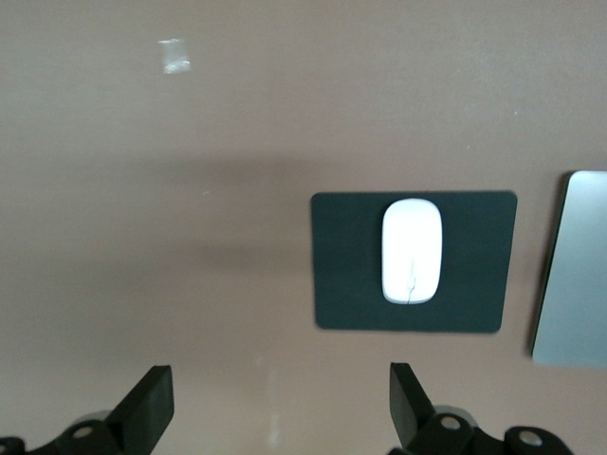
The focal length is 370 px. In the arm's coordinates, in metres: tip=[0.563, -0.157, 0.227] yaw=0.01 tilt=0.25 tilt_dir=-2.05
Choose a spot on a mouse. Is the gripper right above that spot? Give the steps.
Mouse: pixel (412, 227)
Going straight down, the gripper lands at: (322, 222)
Offset right in the image ≈ 0.091 m
Offset up in the image ≈ -0.001 m
Image right, in the arm's axes = (cos(yaw), sin(yaw)) = (cos(0.01), sin(0.01)) = (1.000, 0.010)
Image up, in the arm's axes = (-sin(yaw), cos(yaw)) = (-0.010, 1.000)
Move = offset right × image right + offset up × image up = 0.091 × (1.000, 0.010) + (-0.001) × (-0.010, 1.000) = (0.091, 0.000) m
New position = tip + move = (0.563, -0.157) + (0.091, 0.000) = (0.654, -0.157) m
Distance to move = √(0.091² + 0.000²) = 0.091 m
Lined up (within 0.02 m)? 0.091 ≥ 0.02, so no
